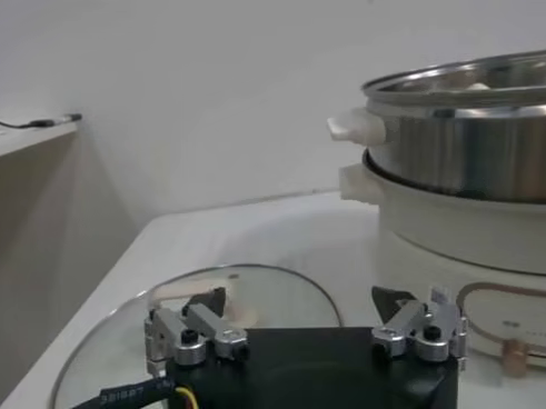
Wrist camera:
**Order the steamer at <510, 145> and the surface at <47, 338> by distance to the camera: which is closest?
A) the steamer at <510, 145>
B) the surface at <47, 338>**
A) the steamer at <510, 145>

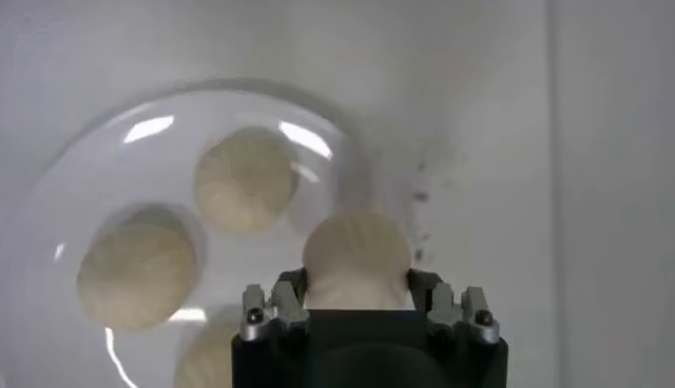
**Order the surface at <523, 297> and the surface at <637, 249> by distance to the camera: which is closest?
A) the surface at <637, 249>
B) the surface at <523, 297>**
A) the surface at <637, 249>

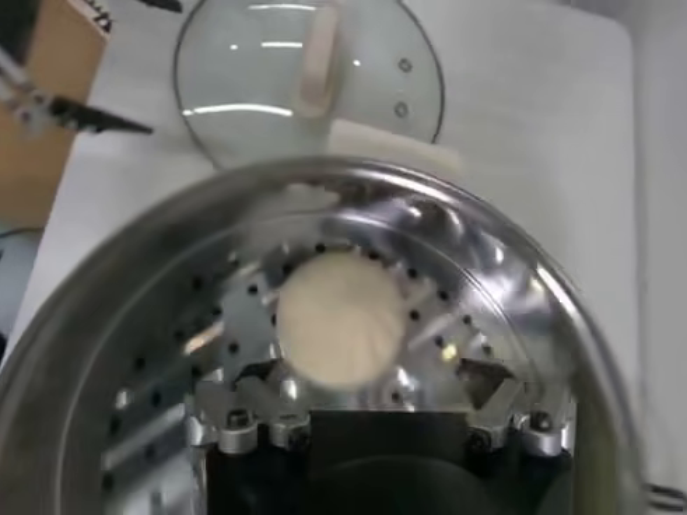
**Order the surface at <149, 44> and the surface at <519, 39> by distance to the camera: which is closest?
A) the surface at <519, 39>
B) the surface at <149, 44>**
B) the surface at <149, 44>

